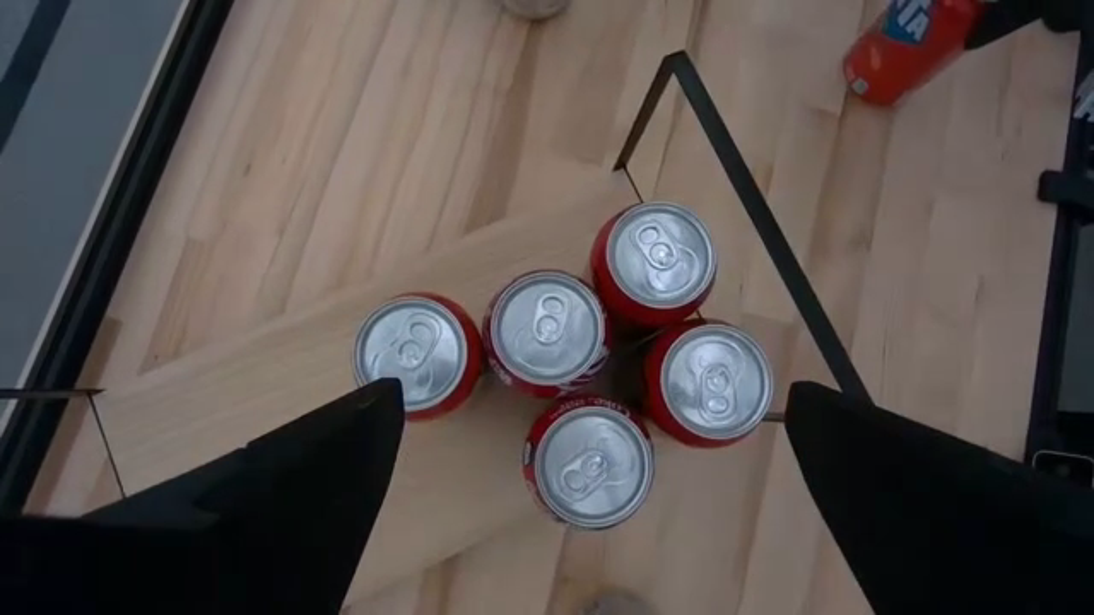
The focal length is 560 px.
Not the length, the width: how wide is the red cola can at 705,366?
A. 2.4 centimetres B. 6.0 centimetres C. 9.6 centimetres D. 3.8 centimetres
B.
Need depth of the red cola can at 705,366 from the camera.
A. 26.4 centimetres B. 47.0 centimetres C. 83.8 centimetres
A.
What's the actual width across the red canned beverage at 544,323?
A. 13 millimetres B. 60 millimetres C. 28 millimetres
B.
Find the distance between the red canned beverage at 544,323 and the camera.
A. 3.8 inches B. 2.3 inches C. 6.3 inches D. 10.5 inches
D.
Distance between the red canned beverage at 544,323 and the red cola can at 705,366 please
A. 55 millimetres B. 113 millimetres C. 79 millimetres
C.
